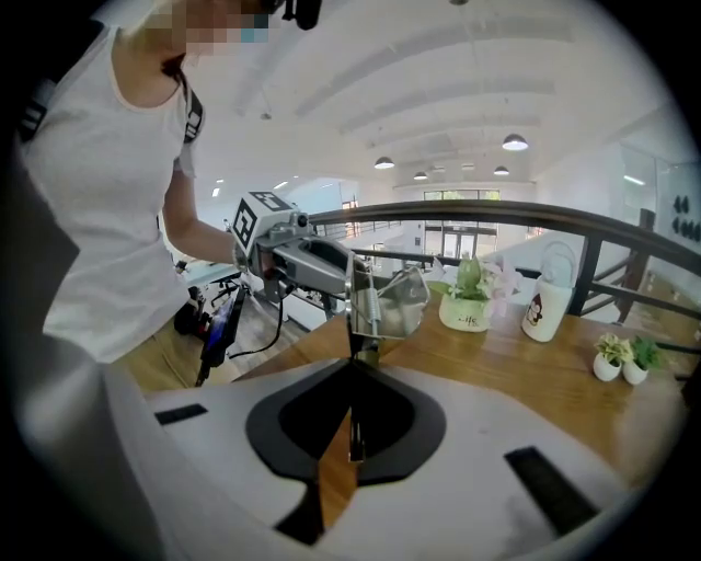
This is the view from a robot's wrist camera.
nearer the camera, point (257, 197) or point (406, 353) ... Point (257, 197).
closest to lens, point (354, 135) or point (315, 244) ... Point (315, 244).
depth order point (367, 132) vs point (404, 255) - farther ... Point (367, 132).
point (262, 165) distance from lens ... 373.4 centimetres.
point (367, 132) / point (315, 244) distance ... 546.0 centimetres.
